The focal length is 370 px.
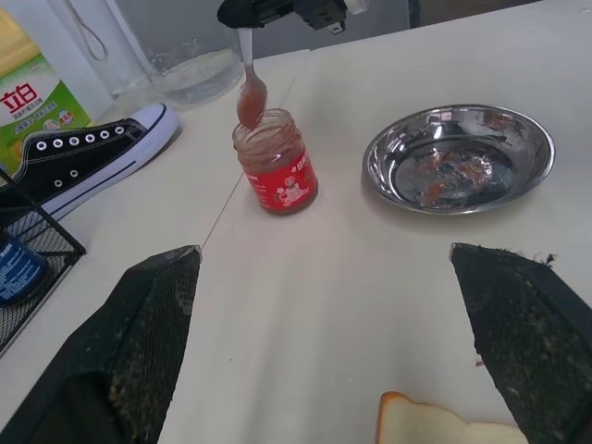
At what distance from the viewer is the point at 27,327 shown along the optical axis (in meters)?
0.347

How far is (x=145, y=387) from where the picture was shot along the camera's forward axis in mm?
66

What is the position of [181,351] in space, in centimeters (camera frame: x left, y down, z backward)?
(2.7, 3.0, -8.5)

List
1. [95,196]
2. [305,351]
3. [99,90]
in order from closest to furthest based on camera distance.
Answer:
1. [305,351]
2. [95,196]
3. [99,90]

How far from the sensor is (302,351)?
0.245m

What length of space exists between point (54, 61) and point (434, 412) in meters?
0.693

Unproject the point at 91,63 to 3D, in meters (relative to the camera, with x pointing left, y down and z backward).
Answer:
(0.331, -0.260, -0.584)

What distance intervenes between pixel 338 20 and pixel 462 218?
18.0cm

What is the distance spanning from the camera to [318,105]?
479 millimetres

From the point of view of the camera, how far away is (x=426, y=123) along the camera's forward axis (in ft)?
1.094

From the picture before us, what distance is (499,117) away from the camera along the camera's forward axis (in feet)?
1.005

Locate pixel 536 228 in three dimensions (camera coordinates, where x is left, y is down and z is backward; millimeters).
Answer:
(-171, 4, -255)

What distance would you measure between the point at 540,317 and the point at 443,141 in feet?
0.965

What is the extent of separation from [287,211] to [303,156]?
0.054 meters

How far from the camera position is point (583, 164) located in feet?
0.922

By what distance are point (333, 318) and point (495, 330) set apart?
0.592 ft

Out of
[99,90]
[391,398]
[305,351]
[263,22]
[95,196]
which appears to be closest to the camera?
[391,398]

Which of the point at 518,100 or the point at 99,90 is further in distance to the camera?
the point at 99,90

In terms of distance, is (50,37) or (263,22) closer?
(263,22)

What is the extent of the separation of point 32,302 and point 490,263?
42.7 centimetres

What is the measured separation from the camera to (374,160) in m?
0.327

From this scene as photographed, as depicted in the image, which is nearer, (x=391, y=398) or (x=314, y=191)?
(x=391, y=398)

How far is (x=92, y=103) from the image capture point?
26.95 inches
